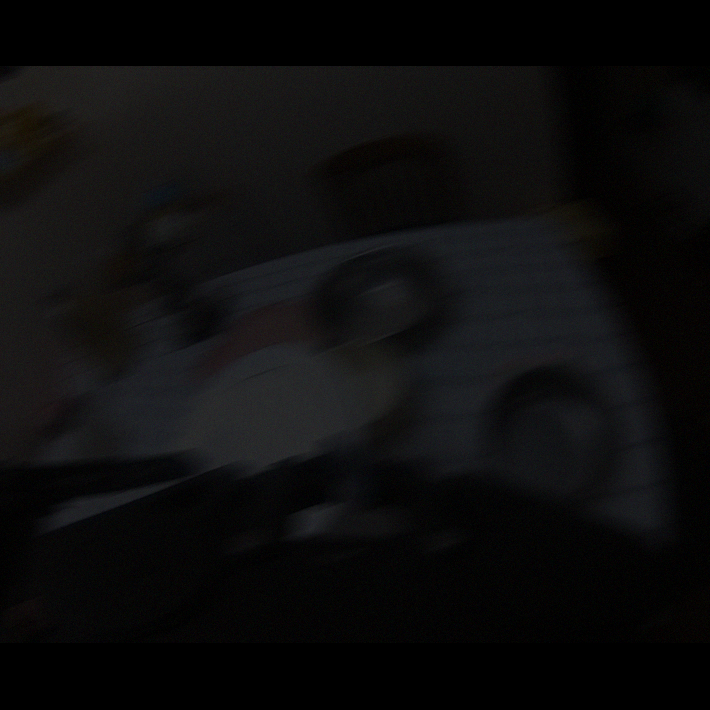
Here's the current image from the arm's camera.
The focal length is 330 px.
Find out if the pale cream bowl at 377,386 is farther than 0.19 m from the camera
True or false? True
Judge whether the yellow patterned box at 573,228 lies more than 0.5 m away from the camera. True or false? True
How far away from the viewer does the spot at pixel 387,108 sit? That's 0.819 m.
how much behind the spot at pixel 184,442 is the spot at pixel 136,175 About 0.807 m further away.
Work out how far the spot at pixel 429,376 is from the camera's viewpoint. Roughly 0.376 m.
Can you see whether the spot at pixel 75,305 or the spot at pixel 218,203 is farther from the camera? Farther: the spot at pixel 218,203
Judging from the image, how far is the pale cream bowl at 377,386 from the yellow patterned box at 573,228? roughly 1.009 m
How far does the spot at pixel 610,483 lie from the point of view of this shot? Roughly 0.228 m.
